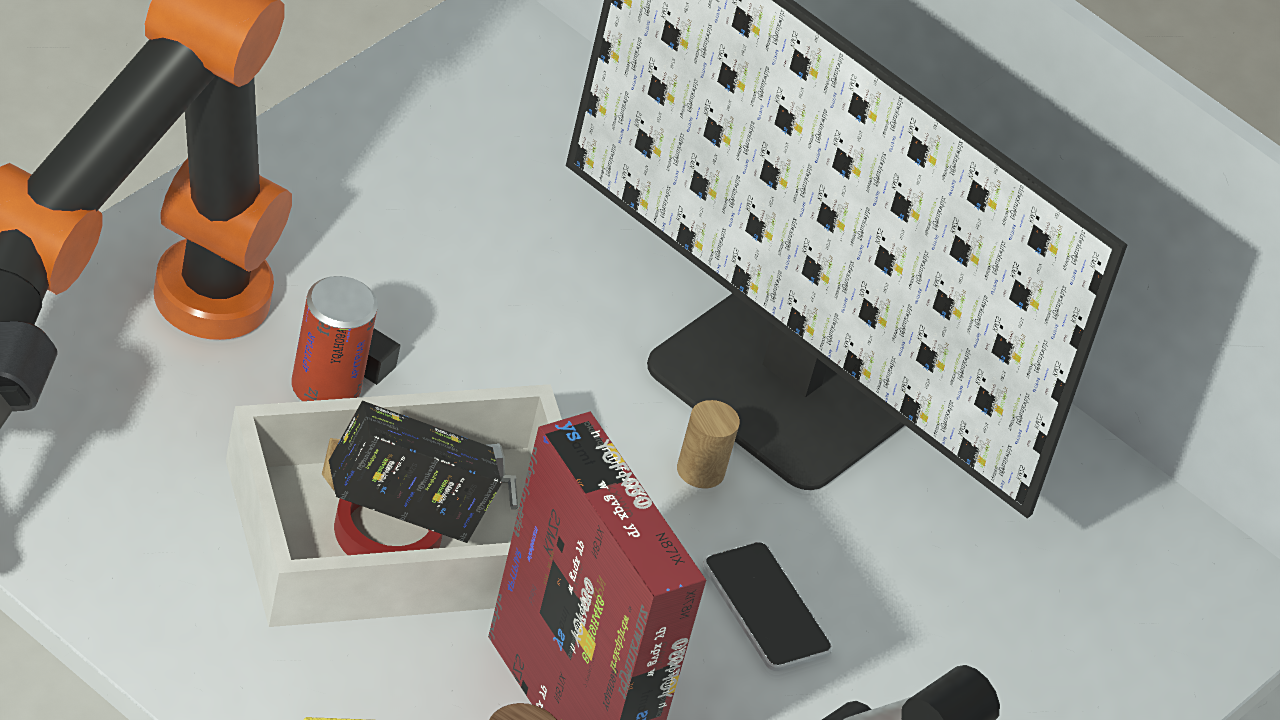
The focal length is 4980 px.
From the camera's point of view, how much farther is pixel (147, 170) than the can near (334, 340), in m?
1.24
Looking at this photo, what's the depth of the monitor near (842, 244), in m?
4.61
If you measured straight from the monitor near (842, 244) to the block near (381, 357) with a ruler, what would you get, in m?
0.45
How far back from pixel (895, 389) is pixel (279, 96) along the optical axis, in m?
1.29
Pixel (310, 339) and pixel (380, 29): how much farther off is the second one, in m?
1.46
